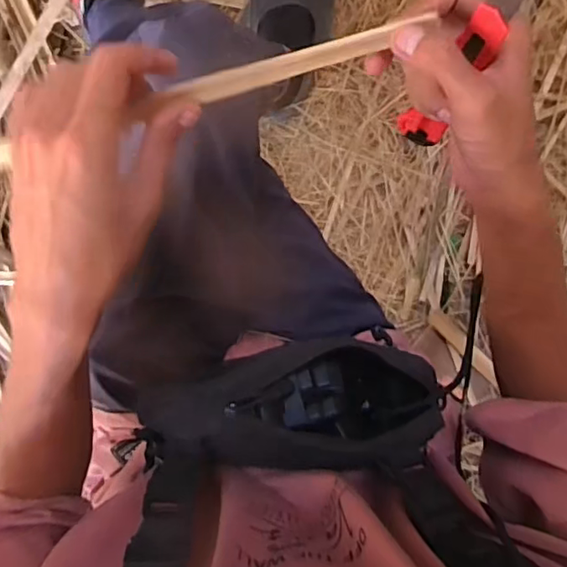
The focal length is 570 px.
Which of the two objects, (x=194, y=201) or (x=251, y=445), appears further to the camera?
(x=194, y=201)

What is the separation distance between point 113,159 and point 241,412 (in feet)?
0.703

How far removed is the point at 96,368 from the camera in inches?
20.40

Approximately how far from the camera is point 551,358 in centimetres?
44.9

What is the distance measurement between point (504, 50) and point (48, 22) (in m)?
0.708

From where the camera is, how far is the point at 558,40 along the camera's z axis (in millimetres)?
962

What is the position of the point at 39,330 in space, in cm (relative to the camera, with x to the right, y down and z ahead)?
(-13.6, 2.6, 31.9)

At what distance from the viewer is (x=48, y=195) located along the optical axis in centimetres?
29.2

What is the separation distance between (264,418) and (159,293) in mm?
148

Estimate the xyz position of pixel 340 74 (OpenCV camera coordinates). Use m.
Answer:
(0.092, -0.339, 0.928)

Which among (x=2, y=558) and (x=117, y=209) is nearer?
(x=117, y=209)

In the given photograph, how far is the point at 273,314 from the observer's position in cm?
59.2

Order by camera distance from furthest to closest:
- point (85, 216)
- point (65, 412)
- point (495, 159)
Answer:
point (65, 412)
point (495, 159)
point (85, 216)

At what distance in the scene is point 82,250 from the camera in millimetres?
303

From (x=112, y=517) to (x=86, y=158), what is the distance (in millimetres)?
269

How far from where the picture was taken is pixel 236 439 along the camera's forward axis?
422 mm

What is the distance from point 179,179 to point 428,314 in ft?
2.011

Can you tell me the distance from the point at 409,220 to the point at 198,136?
57.2cm

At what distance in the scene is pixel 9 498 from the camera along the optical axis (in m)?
0.418

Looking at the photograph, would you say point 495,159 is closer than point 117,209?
No

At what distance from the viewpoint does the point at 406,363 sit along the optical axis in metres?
0.445

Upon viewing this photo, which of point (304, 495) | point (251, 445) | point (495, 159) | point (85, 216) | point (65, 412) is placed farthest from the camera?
point (304, 495)

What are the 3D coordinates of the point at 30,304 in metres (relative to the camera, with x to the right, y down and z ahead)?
(-0.139, 0.011, 0.315)
